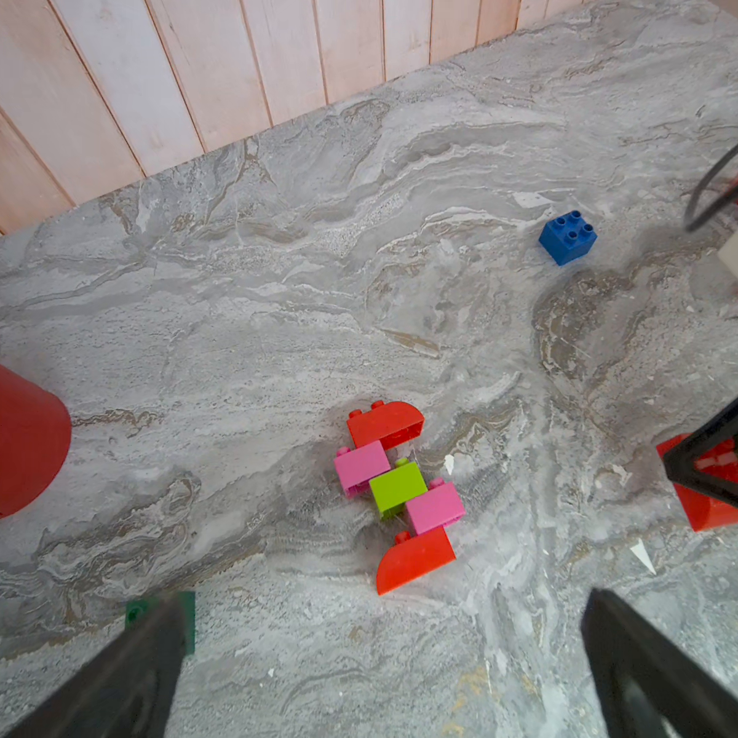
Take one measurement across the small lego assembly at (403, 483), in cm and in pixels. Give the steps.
Physical size ≈ 3.2 cm
Edges: (376, 502), (420, 472)
Size in the image = sqrt((420 - 376)^2 + (502 - 472)^2) = 53 px
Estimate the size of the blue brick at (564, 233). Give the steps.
Physical size ≈ 4.0 cm
Edges: (552, 219), (584, 256)
Size in the image = sqrt((584 - 552)^2 + (256 - 219)^2) = 49 px
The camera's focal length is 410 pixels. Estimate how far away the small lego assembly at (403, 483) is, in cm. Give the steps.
Depth = focal length * physical size / size in the image = 410 * 3.2 / 53 = 24.8 cm
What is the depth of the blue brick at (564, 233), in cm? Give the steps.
Depth = focal length * physical size / size in the image = 410 * 4.0 / 49 = 33.5 cm
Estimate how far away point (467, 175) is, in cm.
40.4
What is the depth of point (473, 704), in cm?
23.1
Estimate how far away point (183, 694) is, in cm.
23.4
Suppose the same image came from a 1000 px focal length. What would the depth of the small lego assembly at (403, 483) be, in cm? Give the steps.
Depth = focal length * physical size / size in the image = 1000 * 3.2 / 53 = 60.4 cm
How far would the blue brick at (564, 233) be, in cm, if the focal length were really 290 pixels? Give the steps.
Depth = focal length * physical size / size in the image = 290 * 4.0 / 49 = 23.7 cm
